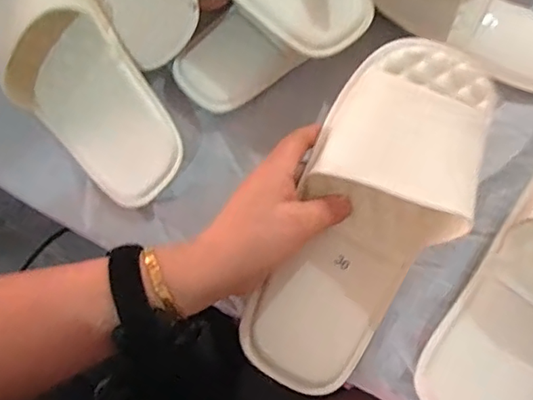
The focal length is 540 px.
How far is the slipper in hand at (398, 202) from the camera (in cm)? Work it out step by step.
Endpoints: (448, 45), (303, 393)
True size ≈ 26.8 cm
Size in the image = √((448 - 303)² + (393 - 45)²) = 377 px
Distance = focal length · true size / size in the image = 540 · 26.8 / 377 = 38.4 cm
